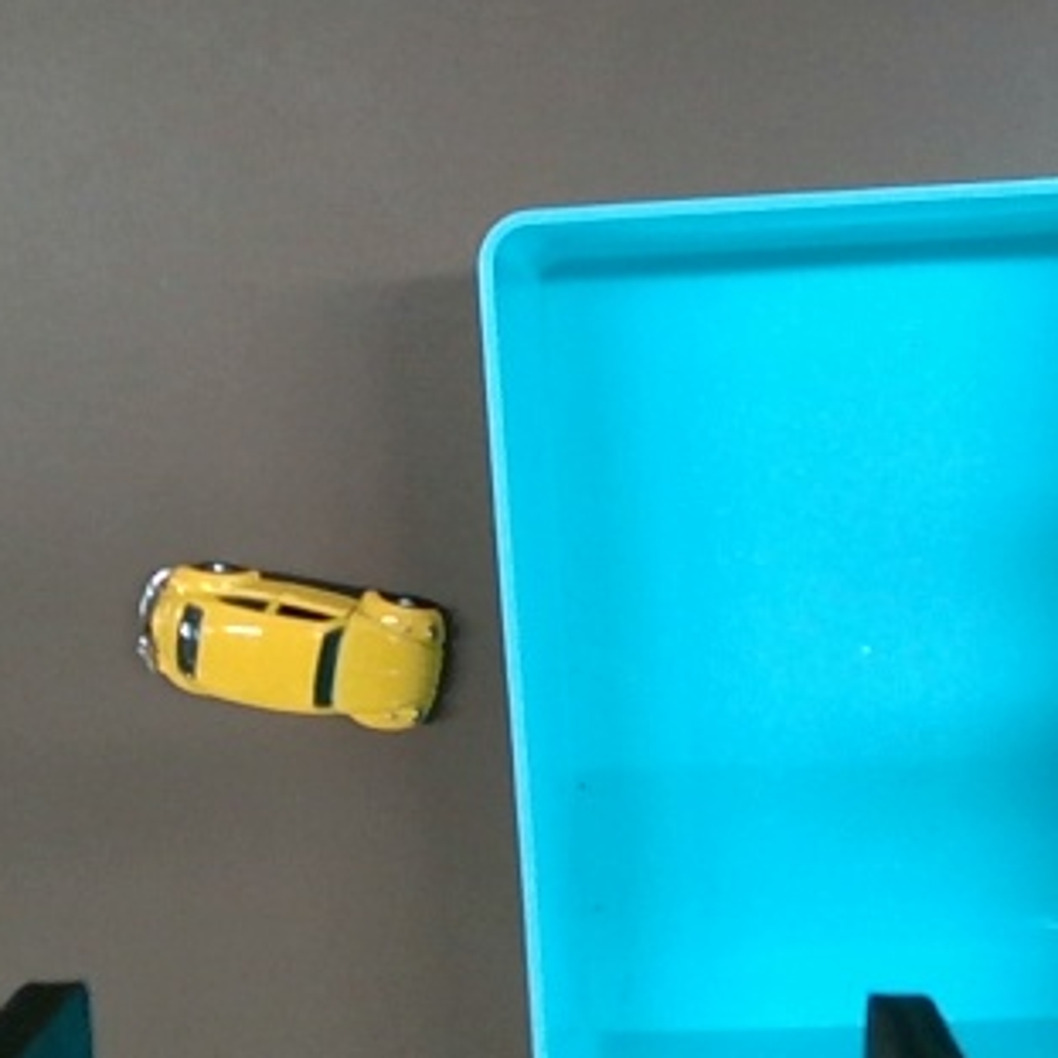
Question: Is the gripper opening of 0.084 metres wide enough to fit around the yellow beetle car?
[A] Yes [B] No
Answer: [A]

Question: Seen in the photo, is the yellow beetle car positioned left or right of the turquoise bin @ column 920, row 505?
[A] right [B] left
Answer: [B]

